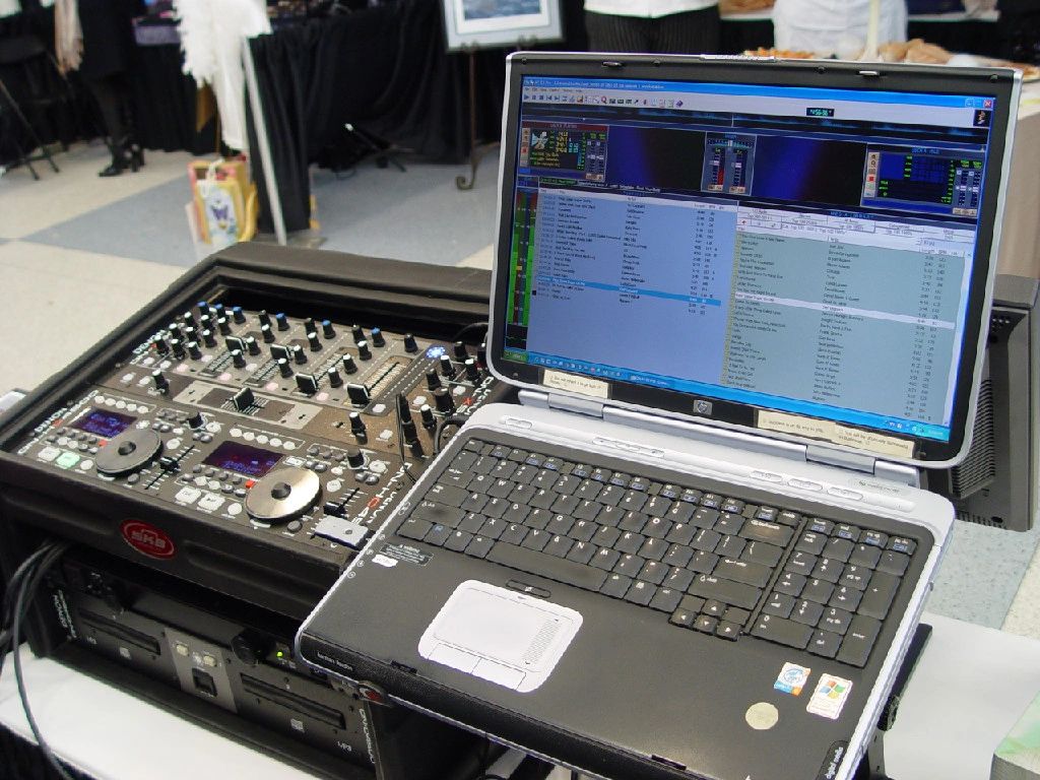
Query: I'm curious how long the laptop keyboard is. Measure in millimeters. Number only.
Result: 328
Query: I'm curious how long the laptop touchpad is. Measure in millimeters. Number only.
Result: 98
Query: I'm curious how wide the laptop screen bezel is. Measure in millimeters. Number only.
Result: 347
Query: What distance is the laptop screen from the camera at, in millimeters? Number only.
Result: 1086
